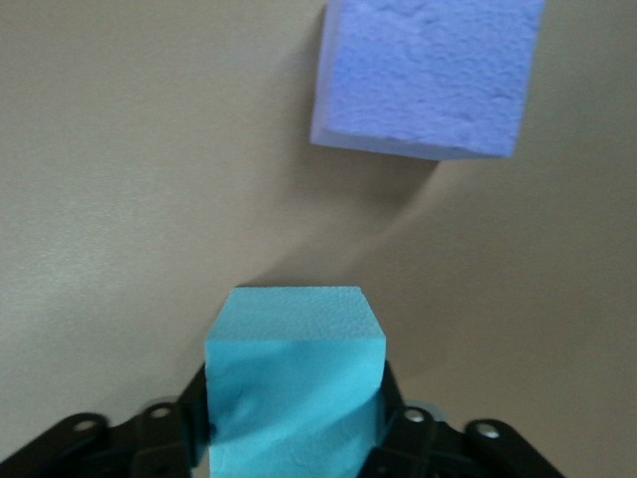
- Let me know the depth of the spot at column 448, row 379.
A) 19.2 cm
B) 34.0 cm
C) 6.1 cm
D) 10.8 cm
- A) 19.2 cm
- Measure the straight-line distance from the sky-blue block at column 294, row 369 to the spot at column 96, row 62.
A) 29.8 cm
B) 20.6 cm
C) 9.9 cm
D) 14.3 cm
- D) 14.3 cm
- Give the depth of the sky-blue block at column 294, row 369 relative to the camera.
A) 12.4 cm
B) 7.2 cm
- A) 12.4 cm
- If you stretched a string from the spot at column 357, row 232 straight to the spot at column 497, row 185, how long would it be?
A) 6.6 cm
B) 3.3 cm
C) 1.6 cm
- A) 6.6 cm
- Report the depth value at the spot at column 497, row 185.
A) 17.3 cm
B) 37.4 cm
- A) 17.3 cm
